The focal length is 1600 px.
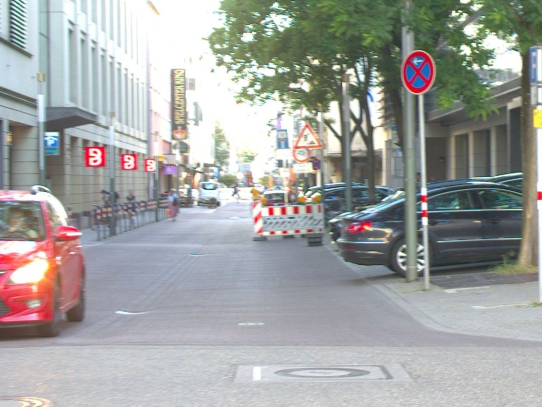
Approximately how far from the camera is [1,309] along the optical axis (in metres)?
15.3

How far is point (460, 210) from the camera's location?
990 inches

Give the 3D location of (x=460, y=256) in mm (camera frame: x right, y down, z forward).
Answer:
(2995, 829, 25094)

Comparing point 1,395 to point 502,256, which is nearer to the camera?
point 1,395

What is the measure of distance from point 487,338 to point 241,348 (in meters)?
2.56

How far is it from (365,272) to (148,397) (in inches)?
697

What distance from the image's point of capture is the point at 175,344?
47.5 ft

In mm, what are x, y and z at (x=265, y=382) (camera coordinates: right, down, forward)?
(-38, 1266, 11375)

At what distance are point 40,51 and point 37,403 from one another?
1565 inches

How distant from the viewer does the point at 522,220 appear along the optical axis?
25.0 meters

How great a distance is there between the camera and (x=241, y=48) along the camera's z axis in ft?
239

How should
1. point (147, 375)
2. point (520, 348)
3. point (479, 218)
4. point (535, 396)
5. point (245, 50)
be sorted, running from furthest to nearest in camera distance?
1. point (245, 50)
2. point (479, 218)
3. point (520, 348)
4. point (147, 375)
5. point (535, 396)

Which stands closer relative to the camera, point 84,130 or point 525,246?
point 525,246

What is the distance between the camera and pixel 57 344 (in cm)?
1470

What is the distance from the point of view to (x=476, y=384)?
1106cm

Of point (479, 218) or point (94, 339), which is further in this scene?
point (479, 218)

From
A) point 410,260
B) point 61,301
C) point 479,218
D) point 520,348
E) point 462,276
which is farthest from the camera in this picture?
point 410,260

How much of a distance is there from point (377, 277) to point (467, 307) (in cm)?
756

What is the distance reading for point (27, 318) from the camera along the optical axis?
15153 millimetres

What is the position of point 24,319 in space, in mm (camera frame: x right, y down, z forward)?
(-2332, 1087, 15185)

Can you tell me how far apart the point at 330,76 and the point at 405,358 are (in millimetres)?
26597

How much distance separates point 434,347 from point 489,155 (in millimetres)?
61567

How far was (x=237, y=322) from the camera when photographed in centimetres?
1782
